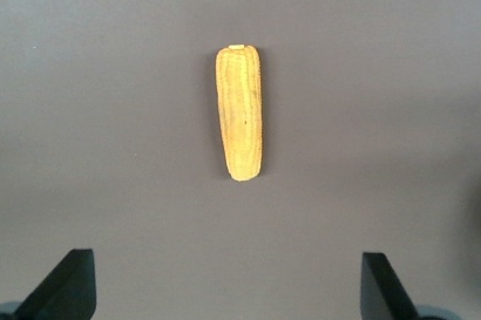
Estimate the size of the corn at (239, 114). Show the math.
True size ≈ 15.6 cm
Opposite edges: (236, 44), (242, 180)
Size in pixels = √((242 - 236)² + (180 - 44)²) = 136 px
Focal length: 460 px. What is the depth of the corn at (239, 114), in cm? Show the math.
Distance = focal length × true size / size in pixels = 460 × 15.6 / 136 = 52.8 cm
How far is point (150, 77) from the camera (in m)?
0.540
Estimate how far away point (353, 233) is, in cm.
57.6
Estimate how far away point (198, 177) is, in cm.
56.1
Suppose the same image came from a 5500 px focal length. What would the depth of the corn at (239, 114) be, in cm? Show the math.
Distance = focal length × true size / size in pixels = 5500 × 15.6 / 136 = 630.9 cm
